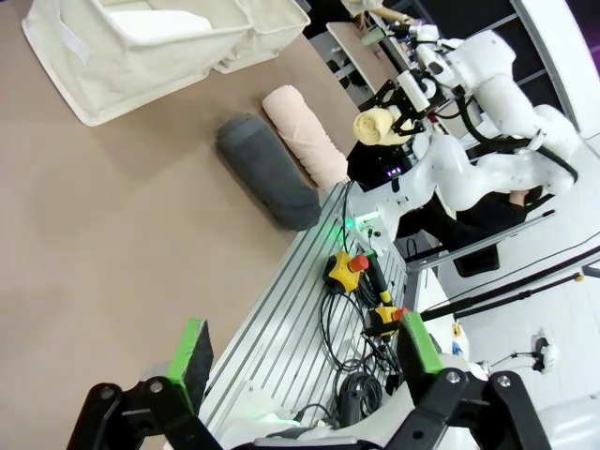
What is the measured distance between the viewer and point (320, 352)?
2.370ft

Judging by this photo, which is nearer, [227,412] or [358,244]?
[227,412]

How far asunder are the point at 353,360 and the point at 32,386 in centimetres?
72.1

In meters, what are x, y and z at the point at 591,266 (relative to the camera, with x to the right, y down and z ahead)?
(0.840, 0.104, 0.717)

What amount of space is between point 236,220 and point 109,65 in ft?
0.898

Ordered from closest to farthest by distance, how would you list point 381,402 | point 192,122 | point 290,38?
point 192,122
point 290,38
point 381,402

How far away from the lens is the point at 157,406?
0.277 feet

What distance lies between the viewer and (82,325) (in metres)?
0.269

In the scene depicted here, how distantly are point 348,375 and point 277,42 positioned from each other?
77.3 cm

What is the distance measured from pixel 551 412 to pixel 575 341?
65.85 inches

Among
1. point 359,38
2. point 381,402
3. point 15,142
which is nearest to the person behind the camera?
point 15,142

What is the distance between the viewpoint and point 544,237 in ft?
8.418

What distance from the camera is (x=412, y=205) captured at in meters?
0.970

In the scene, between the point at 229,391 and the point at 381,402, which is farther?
the point at 381,402

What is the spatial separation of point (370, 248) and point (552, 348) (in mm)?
887

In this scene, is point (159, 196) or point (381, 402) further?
point (381, 402)

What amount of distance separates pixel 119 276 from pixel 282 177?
0.888ft

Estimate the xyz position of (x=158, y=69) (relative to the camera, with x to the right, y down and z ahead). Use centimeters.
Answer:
(-16.8, -19.1, 35.0)

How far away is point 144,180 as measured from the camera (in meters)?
0.384

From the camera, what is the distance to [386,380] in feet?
2.831

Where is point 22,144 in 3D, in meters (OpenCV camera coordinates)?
(-0.295, -0.091, 0.268)

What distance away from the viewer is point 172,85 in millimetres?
457

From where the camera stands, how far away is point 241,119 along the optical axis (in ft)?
1.557
